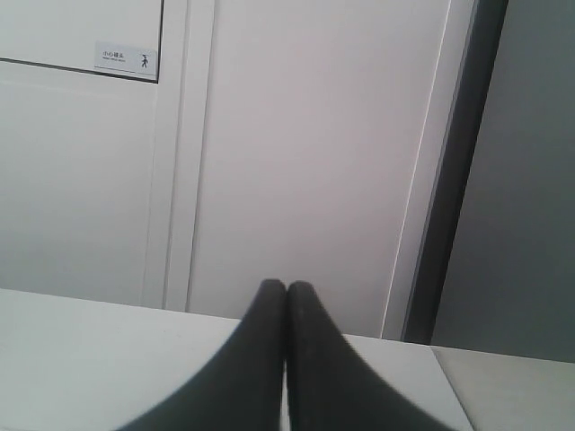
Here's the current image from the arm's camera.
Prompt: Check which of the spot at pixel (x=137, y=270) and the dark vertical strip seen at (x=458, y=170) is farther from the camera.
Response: The spot at pixel (x=137, y=270)

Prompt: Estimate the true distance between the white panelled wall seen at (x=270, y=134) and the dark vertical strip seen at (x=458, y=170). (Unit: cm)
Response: About 40.4 cm

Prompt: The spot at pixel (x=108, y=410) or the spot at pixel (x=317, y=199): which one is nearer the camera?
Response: The spot at pixel (x=108, y=410)

